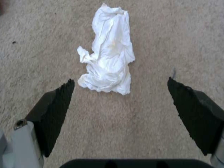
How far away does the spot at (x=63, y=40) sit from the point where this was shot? 23.0 centimeters
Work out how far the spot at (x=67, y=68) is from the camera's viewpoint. 20.6 centimeters
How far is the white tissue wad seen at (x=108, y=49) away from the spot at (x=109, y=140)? 9.8 centimeters
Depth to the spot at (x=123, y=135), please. 15.8 centimeters
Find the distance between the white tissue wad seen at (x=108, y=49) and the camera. 17.3 centimeters
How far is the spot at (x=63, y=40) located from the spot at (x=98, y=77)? 11.0 centimeters
